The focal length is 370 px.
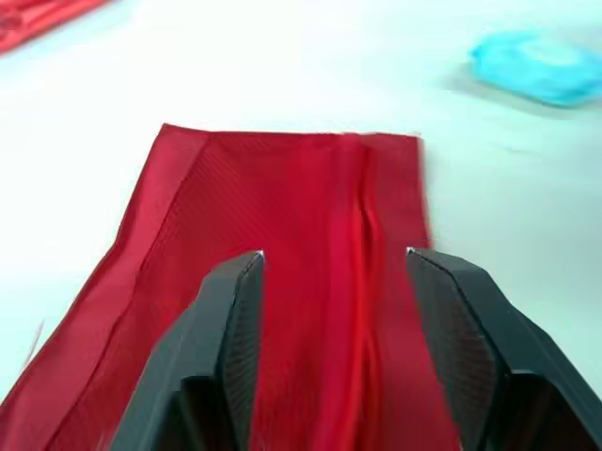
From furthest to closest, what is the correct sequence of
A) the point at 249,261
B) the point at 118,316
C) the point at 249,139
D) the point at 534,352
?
1. the point at 249,139
2. the point at 118,316
3. the point at 249,261
4. the point at 534,352

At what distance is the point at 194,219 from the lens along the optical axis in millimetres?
212

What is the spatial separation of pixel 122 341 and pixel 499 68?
0.308 meters

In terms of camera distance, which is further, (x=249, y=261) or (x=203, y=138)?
(x=203, y=138)

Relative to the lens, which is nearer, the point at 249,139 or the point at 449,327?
the point at 449,327

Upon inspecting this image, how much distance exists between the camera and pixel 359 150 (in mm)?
232

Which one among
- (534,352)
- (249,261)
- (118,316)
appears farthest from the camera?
(118,316)

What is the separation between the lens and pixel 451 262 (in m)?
0.082

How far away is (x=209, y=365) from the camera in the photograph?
0.058m

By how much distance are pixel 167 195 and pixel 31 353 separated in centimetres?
10.5

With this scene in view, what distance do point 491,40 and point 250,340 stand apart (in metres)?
0.308

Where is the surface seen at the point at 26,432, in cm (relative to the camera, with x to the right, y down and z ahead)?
(-10.8, 8.1, 14.5)

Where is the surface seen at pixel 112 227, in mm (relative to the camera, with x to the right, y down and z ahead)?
(-111, 0, 216)

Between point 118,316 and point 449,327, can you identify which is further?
point 118,316

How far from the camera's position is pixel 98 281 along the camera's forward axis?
189mm

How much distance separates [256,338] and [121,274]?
13.9 centimetres

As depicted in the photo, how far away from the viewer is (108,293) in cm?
18.3

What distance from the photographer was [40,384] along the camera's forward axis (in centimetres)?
15.6

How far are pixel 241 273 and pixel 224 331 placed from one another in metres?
0.017

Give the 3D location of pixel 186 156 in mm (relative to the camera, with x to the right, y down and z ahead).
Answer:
(-78, -48, 249)

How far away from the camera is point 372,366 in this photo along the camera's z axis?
146 millimetres

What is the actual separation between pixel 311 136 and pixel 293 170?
3.4cm

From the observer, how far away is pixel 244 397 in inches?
2.62
